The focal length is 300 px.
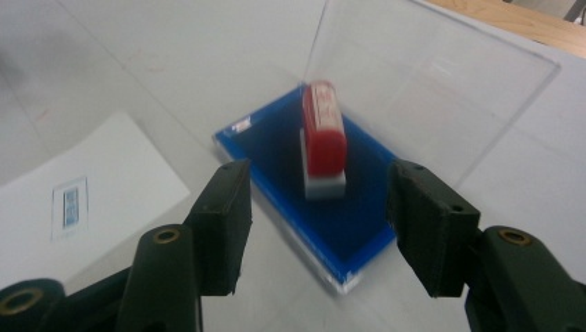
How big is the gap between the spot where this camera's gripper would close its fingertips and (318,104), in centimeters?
5.9

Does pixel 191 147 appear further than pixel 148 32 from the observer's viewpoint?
No

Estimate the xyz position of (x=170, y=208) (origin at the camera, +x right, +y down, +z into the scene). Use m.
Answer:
(-0.081, 0.028, 0.200)

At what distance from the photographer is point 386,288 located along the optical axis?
16.4cm

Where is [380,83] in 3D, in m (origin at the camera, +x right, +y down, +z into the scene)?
(0.077, -0.071, 0.260)

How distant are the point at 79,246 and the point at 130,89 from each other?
15.2 centimetres

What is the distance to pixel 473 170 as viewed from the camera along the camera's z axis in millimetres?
204

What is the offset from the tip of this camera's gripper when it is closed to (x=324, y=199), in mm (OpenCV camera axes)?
(10, 14, 68)

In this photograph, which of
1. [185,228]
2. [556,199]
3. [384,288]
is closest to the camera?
[185,228]

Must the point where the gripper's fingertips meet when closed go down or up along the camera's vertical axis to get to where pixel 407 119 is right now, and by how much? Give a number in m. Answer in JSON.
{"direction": "up", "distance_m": 0.042}

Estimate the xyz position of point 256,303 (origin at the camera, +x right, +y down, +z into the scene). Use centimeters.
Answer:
(-2.0, 7.5, 16.3)

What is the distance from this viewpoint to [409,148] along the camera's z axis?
219 mm

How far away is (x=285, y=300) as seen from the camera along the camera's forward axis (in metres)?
0.163

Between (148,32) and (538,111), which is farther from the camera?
(148,32)

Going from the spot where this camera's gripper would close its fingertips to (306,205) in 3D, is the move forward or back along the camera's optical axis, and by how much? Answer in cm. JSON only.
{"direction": "forward", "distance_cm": 6.6}

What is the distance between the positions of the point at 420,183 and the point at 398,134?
0.152 m

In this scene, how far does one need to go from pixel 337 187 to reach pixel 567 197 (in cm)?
15.0

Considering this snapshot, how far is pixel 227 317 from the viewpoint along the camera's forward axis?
160mm

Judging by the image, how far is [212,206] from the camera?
74 mm

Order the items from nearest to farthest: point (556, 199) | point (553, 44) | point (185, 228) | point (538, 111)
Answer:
point (185, 228)
point (556, 199)
point (538, 111)
point (553, 44)

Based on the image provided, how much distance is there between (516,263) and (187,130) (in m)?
0.229

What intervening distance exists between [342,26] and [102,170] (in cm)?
26.4

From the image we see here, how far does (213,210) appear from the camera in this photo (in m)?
0.072

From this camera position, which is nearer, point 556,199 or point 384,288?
point 384,288

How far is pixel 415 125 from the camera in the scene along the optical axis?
231 millimetres

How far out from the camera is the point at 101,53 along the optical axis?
31.3 centimetres

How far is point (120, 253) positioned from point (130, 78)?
7.05 inches
